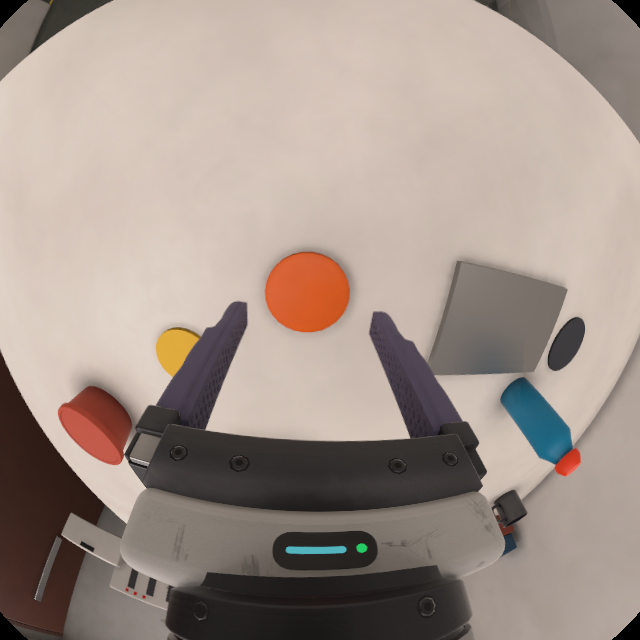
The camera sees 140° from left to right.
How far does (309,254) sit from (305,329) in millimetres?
65

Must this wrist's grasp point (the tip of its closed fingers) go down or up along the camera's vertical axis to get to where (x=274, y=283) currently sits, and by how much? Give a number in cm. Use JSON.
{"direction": "up", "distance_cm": 2.8}

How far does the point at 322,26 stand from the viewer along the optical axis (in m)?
0.114

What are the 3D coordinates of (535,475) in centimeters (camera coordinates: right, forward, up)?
(62.0, 47.2, -44.7)

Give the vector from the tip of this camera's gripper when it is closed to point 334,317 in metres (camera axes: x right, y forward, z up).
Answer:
(0.019, 0.051, 0.001)

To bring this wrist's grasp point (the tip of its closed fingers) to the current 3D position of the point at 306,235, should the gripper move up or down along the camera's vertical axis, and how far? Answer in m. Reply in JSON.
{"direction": "up", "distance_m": 0.065}

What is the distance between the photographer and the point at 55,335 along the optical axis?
223 millimetres

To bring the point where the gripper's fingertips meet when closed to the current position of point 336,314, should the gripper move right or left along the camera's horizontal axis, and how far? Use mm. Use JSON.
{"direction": "right", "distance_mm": 20}

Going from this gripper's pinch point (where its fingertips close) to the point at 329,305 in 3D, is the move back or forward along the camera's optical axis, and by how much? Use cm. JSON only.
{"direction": "forward", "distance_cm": 4.6}

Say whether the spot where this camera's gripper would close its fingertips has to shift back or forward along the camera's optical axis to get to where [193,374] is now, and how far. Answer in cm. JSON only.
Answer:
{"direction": "back", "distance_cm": 7.7}

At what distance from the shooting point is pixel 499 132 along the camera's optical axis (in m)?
0.153

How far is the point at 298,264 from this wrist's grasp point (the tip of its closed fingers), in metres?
0.052

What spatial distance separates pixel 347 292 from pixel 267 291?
0.065m

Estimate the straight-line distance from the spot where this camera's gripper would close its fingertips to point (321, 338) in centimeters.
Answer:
7.1

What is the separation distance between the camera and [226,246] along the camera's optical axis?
7.74 inches

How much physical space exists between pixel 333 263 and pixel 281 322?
66 millimetres

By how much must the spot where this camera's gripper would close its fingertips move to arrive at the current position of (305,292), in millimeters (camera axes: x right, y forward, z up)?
(-5, 40, 21)

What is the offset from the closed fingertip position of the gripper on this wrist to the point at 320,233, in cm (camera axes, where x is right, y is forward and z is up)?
(0.7, 2.8, 6.6)

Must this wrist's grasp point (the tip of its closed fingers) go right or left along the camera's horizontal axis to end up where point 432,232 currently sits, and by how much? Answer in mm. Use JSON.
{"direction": "right", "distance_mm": 101}

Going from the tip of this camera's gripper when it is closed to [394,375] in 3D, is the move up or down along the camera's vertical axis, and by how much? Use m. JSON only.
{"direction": "down", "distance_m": 0.028}
